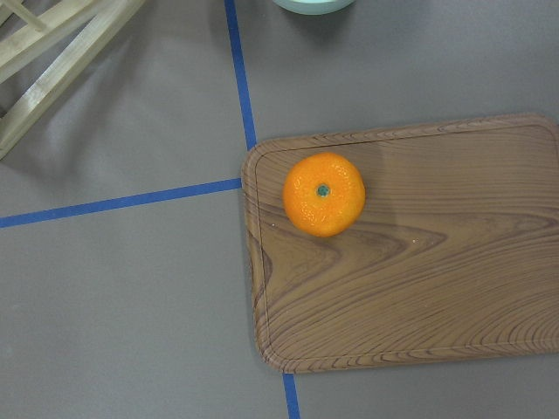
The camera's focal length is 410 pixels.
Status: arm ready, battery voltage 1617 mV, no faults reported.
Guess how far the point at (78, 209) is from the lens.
40.0 cm
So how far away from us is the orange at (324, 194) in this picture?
33.2 cm
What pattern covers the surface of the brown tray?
Woodgrain
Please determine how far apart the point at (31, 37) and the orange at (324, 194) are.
28.2 cm
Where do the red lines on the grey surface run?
The lines on the grey surface are blue, not red, and they run towards the tray and out from under it.
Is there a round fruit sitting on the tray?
Yes, a round orange fruit is sitting on the tray.
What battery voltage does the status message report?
The reported battery voltage is 1617 mV.
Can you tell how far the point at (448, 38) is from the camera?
39.7 cm
